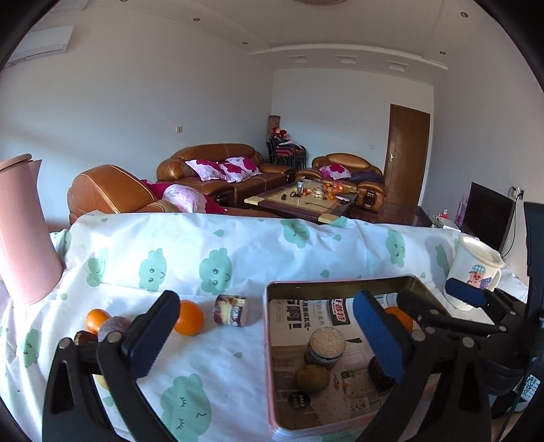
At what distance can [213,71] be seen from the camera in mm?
2501

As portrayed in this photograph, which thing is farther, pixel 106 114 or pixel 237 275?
pixel 106 114

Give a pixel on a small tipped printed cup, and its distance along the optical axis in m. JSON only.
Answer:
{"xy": [231, 310], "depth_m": 0.194}

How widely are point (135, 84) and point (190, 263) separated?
8.612 feet

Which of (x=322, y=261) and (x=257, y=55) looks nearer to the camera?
(x=322, y=261)

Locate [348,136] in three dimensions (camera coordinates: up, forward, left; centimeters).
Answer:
(197.3, 370.9, -168.7)

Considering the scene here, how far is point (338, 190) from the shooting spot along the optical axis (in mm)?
2031

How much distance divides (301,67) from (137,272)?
5008 millimetres

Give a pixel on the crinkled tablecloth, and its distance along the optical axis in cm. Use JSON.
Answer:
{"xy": [238, 245], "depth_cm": 28.0}

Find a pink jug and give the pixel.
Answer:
[24, 235]

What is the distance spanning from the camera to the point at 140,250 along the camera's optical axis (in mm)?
265

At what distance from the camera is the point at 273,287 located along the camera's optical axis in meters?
0.211

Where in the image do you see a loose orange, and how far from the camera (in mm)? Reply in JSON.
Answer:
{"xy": [189, 318], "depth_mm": 182}

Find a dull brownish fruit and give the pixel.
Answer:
(114, 327)

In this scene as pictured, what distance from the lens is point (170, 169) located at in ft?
7.305

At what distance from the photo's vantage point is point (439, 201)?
2.593 meters

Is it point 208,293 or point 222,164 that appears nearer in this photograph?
point 208,293

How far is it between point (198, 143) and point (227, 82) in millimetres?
1313

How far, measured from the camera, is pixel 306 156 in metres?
4.223

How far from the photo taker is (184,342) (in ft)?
0.584

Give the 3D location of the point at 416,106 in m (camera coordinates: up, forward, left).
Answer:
(2.565, 2.796, -3.049)

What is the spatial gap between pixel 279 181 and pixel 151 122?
6.815 ft
